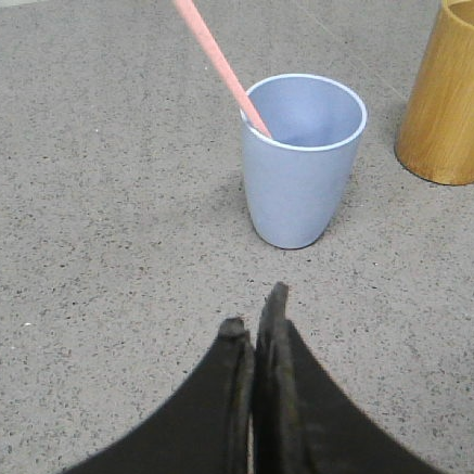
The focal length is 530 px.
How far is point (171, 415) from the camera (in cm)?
7.8
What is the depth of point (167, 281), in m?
0.37
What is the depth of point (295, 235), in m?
0.37
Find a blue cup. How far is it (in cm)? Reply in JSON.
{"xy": [300, 163], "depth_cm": 30.9}
